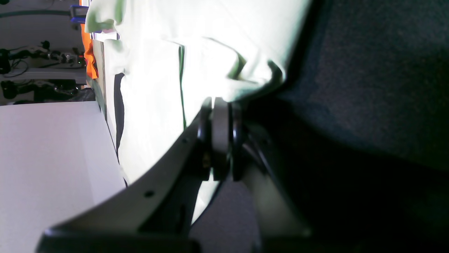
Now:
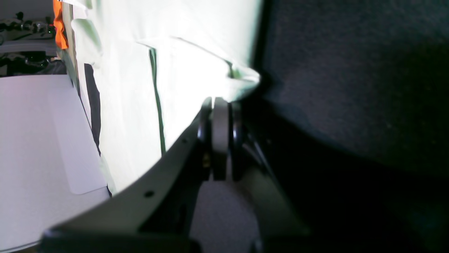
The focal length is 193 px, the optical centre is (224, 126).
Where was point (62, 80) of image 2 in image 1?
[91, 105]
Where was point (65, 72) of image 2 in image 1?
[94, 99]
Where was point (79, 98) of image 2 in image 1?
[105, 121]
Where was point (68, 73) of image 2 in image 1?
[97, 100]
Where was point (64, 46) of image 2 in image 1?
[94, 76]
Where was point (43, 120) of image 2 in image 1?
[74, 143]
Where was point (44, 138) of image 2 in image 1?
[74, 160]
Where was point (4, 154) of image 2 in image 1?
[38, 176]
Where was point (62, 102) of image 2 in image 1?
[91, 126]
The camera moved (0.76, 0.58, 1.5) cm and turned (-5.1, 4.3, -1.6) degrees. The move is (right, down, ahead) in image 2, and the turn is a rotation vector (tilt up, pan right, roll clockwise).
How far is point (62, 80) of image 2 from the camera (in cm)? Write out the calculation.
Match in image 1: (91, 105)
Lens distortion: small
Without the rotation = (91, 105) rotated by (5.1, -4.3, 1.6) degrees = (67, 81)
Disparity in x = 67 - 62 = 5 px, too small to triangulate
Depth by eye ≈ 66.2 cm
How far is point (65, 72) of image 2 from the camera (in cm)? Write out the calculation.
Match in image 1: (94, 99)
Lens distortion: small
Without the rotation = (94, 99) rotated by (5.1, -4.3, 1.6) degrees = (70, 75)
Disparity in x = 70 - 65 = 5 px, too small to triangulate
Depth by eye ≈ 70.1 cm
